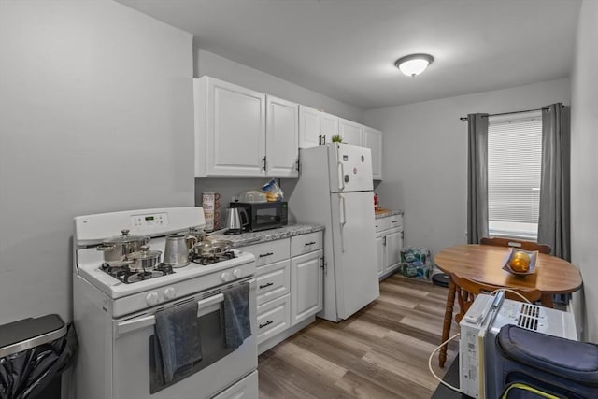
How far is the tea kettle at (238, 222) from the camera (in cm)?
245.5
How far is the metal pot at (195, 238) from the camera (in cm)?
178.7
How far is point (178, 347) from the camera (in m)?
1.368
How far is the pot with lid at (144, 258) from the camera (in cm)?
145.9
